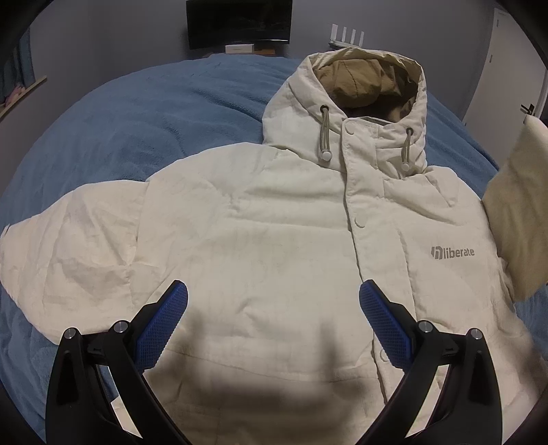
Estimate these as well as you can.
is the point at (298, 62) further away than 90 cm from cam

nope

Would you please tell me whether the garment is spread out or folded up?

The garment is spread out flat.

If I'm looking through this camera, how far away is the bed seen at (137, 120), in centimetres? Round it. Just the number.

32

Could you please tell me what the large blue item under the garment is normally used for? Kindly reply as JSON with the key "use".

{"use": "sleeping or resting on"}

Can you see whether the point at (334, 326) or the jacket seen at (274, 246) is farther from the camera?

jacket seen at (274, 246)

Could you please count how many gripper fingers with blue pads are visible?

There are two gripper fingers with blue pads.

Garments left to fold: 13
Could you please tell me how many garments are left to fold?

13 garments

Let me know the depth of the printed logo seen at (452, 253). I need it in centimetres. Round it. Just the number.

19

